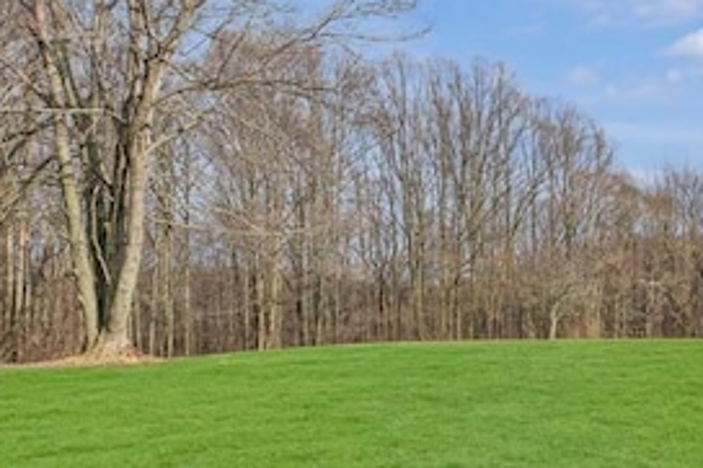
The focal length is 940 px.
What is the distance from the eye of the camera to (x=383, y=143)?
131 ft

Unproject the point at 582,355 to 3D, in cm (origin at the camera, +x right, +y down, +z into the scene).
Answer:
(456, 241, 1815)

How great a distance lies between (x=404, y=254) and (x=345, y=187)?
12.0 ft

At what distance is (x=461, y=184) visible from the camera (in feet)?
133

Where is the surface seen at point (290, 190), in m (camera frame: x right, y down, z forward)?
(-1.86, -1.39, 32.00)

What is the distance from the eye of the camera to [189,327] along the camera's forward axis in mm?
35356

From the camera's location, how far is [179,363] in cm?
1630

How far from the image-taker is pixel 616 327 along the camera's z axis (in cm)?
4081

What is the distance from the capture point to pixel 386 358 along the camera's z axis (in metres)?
17.3

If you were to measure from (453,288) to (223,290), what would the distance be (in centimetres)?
900

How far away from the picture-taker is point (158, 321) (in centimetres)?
3585

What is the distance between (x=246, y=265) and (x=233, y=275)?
111 cm

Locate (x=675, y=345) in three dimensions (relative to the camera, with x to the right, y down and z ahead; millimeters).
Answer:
(7926, 2716, 22077)

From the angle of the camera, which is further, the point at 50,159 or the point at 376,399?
the point at 50,159

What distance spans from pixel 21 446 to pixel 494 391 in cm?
588

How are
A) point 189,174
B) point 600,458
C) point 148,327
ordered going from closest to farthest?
point 600,458 < point 189,174 < point 148,327

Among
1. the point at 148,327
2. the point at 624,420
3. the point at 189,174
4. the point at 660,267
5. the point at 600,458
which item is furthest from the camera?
the point at 660,267

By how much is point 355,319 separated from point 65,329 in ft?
57.5

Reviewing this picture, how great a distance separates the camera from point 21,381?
44.2 feet

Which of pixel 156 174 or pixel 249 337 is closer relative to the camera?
pixel 156 174

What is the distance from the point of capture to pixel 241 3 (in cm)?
1764

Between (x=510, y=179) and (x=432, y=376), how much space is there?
2802 cm

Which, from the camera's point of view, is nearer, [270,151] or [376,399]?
[376,399]
